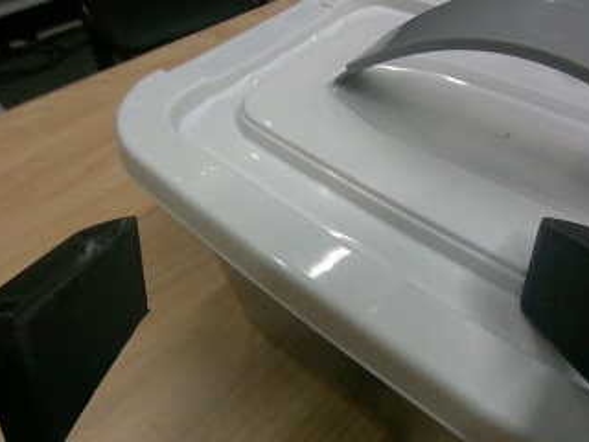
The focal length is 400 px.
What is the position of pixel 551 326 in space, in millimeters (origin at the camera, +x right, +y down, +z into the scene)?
(52, 21, 80)

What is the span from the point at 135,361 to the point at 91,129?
0.226 meters

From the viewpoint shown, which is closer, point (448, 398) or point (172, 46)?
point (448, 398)

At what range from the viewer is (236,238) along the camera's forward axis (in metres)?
0.111

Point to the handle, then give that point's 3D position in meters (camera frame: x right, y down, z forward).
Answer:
[542, 46], at (0.054, -0.038, 0.087)

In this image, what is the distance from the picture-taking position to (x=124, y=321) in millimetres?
81

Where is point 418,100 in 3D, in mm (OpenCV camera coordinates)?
(45, -43, 143)

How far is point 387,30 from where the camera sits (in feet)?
0.606

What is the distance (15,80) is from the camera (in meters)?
1.592

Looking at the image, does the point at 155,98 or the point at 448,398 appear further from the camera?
the point at 155,98

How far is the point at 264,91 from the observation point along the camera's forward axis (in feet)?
0.508

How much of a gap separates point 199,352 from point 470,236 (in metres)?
0.170

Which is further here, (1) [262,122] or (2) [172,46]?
(2) [172,46]

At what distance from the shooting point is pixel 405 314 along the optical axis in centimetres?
8.0

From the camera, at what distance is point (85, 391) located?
70 mm

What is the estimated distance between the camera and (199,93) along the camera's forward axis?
15.4cm

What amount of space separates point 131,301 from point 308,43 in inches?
5.55

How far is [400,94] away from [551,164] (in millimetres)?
55
